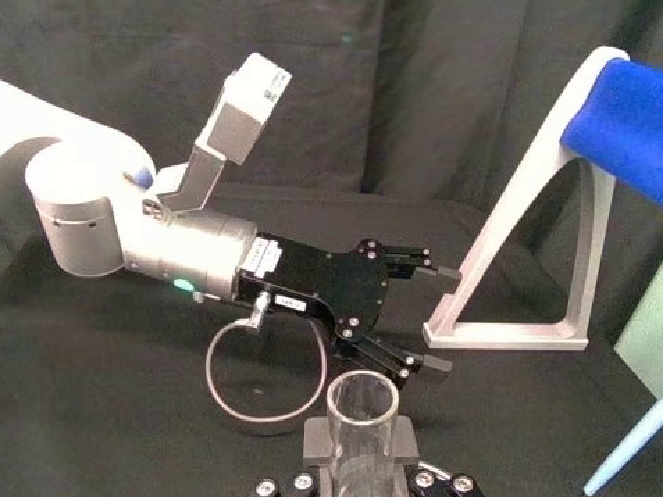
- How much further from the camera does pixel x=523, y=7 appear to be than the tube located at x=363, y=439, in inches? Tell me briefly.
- 23.4 inches.
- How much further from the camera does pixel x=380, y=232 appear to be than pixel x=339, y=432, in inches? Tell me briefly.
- 23.7 inches.
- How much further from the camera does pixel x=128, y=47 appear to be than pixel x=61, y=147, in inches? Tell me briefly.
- 14.0 inches.
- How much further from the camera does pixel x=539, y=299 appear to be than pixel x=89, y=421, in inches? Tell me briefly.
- 9.8 inches.
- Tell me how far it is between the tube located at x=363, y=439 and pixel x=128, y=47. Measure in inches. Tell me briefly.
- 28.4 inches
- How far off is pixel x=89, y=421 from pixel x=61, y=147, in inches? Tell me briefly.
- Somewhere around 7.6 inches.
